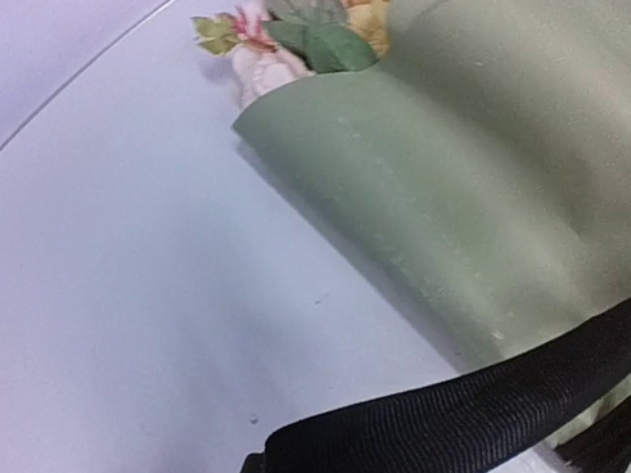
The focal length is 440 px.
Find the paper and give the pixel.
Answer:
(522,138)

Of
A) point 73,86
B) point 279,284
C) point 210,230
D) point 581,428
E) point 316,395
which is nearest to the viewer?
point 581,428

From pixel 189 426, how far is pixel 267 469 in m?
0.132

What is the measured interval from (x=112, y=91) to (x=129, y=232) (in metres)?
0.160

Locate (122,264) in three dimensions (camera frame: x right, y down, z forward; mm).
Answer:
(-117, 17, 249)

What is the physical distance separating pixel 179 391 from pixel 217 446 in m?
0.036

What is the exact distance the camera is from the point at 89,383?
218mm

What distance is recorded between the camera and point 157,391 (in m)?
0.206

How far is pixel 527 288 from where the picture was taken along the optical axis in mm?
171

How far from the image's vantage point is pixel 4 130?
39.6 cm

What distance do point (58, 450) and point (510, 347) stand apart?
0.807 ft

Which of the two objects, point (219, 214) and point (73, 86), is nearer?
point (219, 214)

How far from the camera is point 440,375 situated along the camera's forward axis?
175 mm

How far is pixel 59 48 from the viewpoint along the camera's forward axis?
1.241ft

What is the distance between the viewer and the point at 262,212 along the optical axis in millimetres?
236

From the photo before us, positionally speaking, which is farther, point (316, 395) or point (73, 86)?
point (73, 86)

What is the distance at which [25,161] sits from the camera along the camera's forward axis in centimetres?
34.0

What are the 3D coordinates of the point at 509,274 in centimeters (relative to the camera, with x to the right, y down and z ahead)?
(8.3, 1.6, 17.4)

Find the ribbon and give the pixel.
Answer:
(483, 420)
